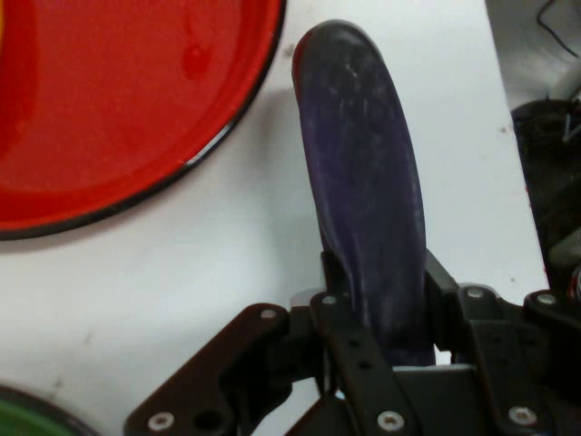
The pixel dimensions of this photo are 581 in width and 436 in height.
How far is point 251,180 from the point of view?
283 mm

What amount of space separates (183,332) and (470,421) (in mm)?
179

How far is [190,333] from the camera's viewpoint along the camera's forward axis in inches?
10.22

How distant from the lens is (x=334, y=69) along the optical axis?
18.4 centimetres

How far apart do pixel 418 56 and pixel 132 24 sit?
15.7cm

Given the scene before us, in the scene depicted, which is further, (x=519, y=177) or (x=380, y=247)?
(x=519, y=177)

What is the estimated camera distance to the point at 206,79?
0.290 m

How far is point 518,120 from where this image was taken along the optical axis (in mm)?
752

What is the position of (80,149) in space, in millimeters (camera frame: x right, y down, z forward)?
(-106, -34, 279)

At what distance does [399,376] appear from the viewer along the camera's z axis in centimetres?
11.7

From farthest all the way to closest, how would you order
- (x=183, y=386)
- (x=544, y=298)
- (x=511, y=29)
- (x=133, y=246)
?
(x=511, y=29), (x=133, y=246), (x=544, y=298), (x=183, y=386)

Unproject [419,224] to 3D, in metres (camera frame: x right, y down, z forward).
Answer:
(0.042, 0.002, 0.177)

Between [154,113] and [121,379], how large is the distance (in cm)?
13.1

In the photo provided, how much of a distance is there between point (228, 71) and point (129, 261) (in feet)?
0.363

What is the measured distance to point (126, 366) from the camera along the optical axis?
0.837ft

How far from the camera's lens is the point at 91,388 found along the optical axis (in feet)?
0.828

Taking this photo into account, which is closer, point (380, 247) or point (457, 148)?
point (380, 247)

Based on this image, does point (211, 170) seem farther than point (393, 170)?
Yes

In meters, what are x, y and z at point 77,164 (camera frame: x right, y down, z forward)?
(-0.106, -0.026, 0.276)

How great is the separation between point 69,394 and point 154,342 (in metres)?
0.043

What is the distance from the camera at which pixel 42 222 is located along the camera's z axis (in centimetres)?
24.2

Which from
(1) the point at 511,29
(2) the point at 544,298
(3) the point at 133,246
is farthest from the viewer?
(1) the point at 511,29

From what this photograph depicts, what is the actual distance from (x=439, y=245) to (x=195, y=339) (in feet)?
0.417
